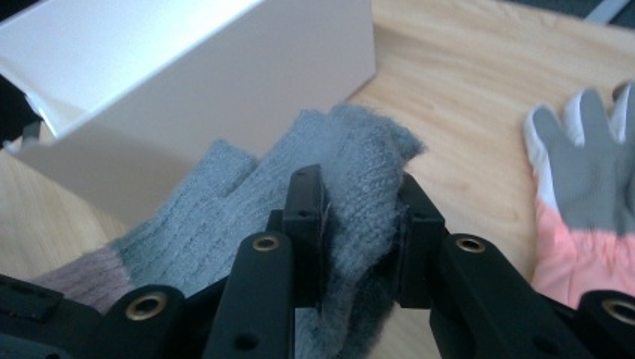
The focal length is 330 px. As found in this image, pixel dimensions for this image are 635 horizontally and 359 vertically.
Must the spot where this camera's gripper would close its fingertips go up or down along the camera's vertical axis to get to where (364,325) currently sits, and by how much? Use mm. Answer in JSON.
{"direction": "down", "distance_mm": 33}

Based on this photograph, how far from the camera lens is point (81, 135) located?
0.184 meters

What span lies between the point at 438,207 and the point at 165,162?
212mm

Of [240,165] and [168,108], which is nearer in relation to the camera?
[240,165]

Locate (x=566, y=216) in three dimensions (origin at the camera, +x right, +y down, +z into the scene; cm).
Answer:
(16.1, 2.4, 20.8)

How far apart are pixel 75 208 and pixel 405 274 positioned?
38.5 cm

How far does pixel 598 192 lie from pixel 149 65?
44.6 cm

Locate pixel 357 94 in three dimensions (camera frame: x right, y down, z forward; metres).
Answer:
(0.043, -0.091, 0.351)

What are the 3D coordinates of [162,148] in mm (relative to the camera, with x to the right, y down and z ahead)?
(-108, -21, 226)

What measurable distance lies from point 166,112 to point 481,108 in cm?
27.4

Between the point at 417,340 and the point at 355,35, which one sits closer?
the point at 417,340

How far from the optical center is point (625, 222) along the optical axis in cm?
19.1

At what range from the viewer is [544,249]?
20.5cm

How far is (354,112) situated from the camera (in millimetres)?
111

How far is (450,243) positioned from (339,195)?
3.1cm

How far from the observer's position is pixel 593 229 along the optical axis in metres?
0.194

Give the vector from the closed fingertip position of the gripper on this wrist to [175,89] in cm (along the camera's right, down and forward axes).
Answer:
(-9.9, -6.5, 9.6)

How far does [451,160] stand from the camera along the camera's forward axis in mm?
284

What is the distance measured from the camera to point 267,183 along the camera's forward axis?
123mm

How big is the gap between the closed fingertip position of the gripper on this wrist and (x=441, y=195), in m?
0.182

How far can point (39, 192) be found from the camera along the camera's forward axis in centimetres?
36.9

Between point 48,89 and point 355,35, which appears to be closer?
point 355,35

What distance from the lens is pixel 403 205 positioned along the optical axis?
8.1cm

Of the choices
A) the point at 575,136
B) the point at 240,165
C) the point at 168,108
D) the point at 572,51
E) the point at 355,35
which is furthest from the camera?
the point at 572,51

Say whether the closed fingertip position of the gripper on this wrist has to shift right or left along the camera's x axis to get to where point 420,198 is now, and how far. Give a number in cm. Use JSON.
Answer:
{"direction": "right", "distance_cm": 1.8}

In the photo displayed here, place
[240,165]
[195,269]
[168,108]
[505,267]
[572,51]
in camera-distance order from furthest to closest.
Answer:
[572,51] → [168,108] → [240,165] → [195,269] → [505,267]

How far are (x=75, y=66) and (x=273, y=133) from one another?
0.760 ft
